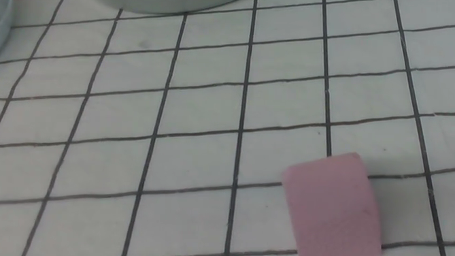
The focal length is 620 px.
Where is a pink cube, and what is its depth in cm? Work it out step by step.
Pixel: (327, 188)
Opposite edges: (291, 222), (376, 204)
Size in pixels = sqrt((376 - 291)**2 + (222 - 204)**2) = 87 px
True size ~ 3.6 cm
Depth = focal length * true size / size in pixels = 620 * 3.6 / 87 = 25.7 cm
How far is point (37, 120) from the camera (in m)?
0.362
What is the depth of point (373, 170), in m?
0.308
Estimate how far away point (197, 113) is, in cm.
35.3
